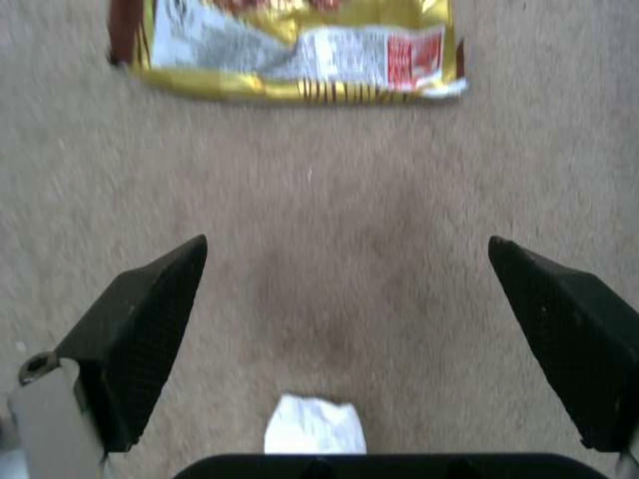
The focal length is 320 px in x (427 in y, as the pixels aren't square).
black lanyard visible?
no
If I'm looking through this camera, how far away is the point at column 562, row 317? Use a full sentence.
The camera sees the point at column 562, row 317 at a depth of 3.4 inches.
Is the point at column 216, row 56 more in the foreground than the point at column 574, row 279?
no
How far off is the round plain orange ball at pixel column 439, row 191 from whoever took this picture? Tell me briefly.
I can't spot any round plain orange ball.
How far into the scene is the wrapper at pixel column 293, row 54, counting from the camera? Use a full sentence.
From the lens, the wrapper at pixel column 293, row 54 is about 7.4 inches away.
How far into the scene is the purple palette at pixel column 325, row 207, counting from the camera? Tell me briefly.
No purple palette in view, so I can't say.
